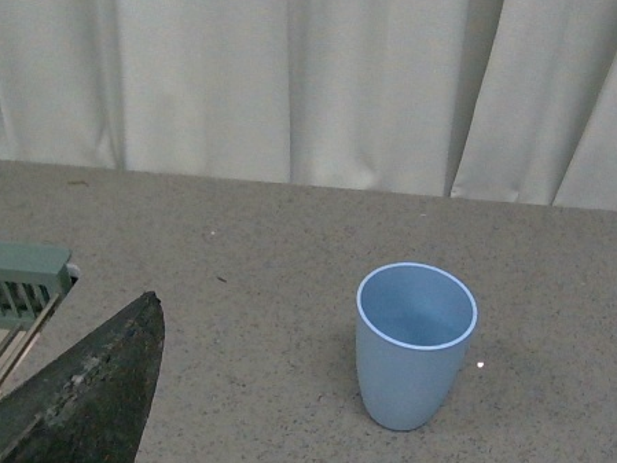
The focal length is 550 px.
1. Range to point x=301, y=254? No need to be exact.
About 56 cm from the camera.
2. How far from the camera would you say point x=85, y=120 is? No need to be exact.
Approximately 68 cm.
3. What's the z-distance of point x=80, y=285 from the camera? No need to be exact.
Roughly 52 cm.
4. Find the depth of point x=210, y=208. No need to be exact.
About 63 cm.
5. From where this photo was taken, how far away is point x=275, y=95? No need to be exact.
It's roughly 61 cm from the lens.
6. Compute the depth of point x=335, y=117 in camera coordinates. No need to be exact.
About 63 cm.
7. Tell me the distance from the camera to point x=166, y=153. No need to be exact.
Point x=166, y=153 sits about 69 cm away.
